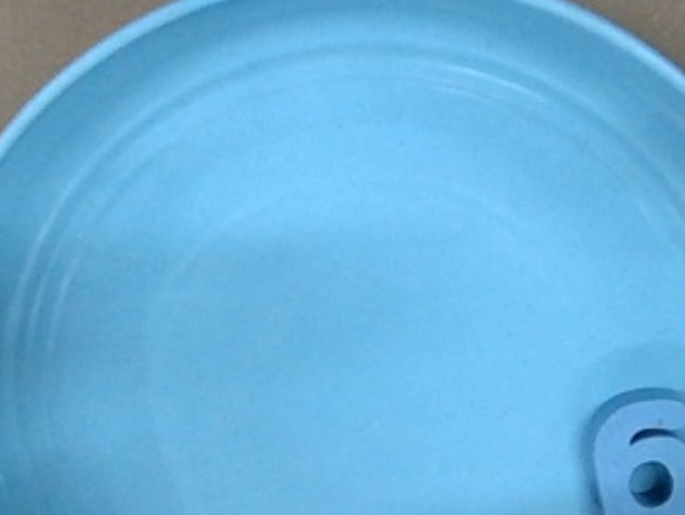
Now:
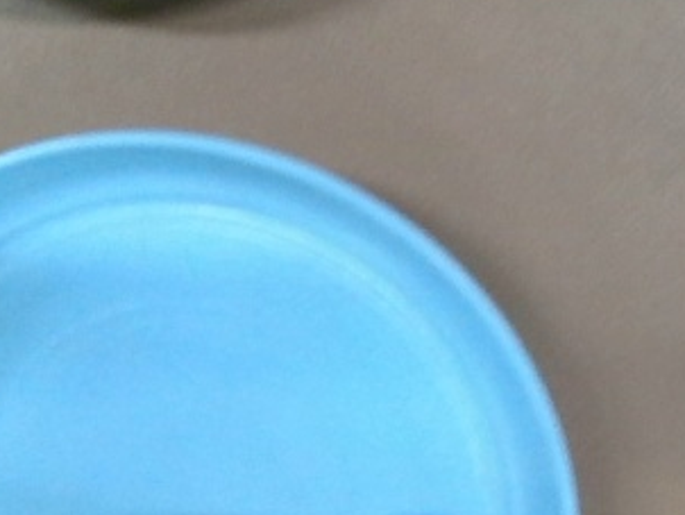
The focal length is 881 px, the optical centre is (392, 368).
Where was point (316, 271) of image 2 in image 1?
[460, 102]
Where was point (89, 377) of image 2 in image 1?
[234, 291]
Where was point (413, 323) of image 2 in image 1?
[585, 133]
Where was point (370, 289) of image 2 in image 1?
[528, 106]
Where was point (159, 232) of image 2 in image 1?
[274, 105]
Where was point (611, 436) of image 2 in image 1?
out of view
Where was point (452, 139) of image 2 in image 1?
out of view
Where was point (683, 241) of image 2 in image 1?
out of view
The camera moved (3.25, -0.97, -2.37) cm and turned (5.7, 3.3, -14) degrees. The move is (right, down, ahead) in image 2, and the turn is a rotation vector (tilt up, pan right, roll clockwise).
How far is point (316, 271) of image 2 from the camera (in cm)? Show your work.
Match in image 1: (460, 102)
Lens distortion: small
Without the rotation = (460, 102) rotated by (-5.7, -3.3, 14) degrees = (459, 213)
Disparity in x = 459 - 316 = 143 px
Pixels from centre = 459 - 392 = 67 px
Depth = (focal length * move right - pixels from centre * move ahead) / disparity = (881 * 3.25 - 67 * (-2.37)) / 143 = (2863.25 - (-158.79)) / 143 = 3022.04 / 143 = 21.1 cm
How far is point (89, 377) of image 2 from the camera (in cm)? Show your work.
Match in image 1: (234, 291)
Lens distortion: small
Without the rotation = (234, 291) rotated by (-5.7, -3.3, 14) degrees = (195, 335)
Disparity in x = 195 - 89 = 106 px
Pixels from centre = 195 - 392 = -197 px
Depth = (focal length * move right - pixels from centre * move ahead) / disparity = (881 * 3.25 - (-197) * (-2.37)) / 106 = (2863.25 - 466.89) / 106 = 2396.36 / 106 = 22.6 cm
